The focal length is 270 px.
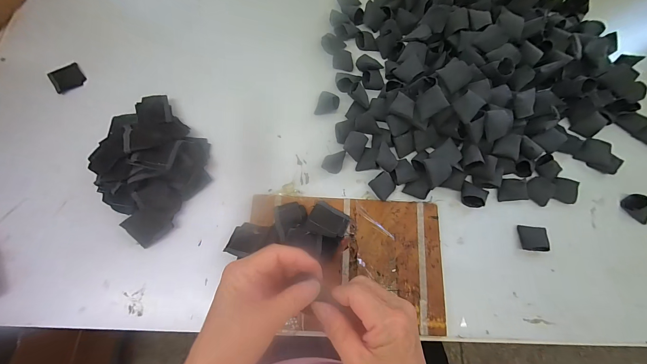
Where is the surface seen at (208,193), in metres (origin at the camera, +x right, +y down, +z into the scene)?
(-0.172, 0.017, 0.410)

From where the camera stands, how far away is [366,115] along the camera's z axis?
428 mm

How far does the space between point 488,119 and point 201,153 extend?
1.383 ft

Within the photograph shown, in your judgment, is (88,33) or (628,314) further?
(88,33)

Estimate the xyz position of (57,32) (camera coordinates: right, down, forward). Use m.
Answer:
(-0.478, -0.268, 0.492)

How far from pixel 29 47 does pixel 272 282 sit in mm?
635

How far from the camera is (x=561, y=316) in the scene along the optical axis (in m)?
0.380

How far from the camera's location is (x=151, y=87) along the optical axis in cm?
47.8

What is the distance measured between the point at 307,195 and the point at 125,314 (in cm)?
28.9

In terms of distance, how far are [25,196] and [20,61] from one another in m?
0.255

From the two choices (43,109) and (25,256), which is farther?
(43,109)

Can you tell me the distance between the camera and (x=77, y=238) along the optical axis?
390 millimetres

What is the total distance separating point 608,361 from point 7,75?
1880mm

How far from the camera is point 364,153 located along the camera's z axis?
42.5 cm

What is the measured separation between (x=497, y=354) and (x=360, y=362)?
3.857 ft

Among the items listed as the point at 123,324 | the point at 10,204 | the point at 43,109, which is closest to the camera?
the point at 123,324

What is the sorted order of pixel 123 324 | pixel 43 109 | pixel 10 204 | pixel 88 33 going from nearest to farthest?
pixel 123 324, pixel 10 204, pixel 43 109, pixel 88 33

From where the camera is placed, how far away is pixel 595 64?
1.491ft

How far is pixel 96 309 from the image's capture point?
364 mm

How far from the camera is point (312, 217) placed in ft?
1.257

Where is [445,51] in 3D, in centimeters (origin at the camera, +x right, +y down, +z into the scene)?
(20.9, -22.3, 46.8)

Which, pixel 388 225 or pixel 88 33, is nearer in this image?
pixel 388 225

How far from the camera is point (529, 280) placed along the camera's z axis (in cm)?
39.2
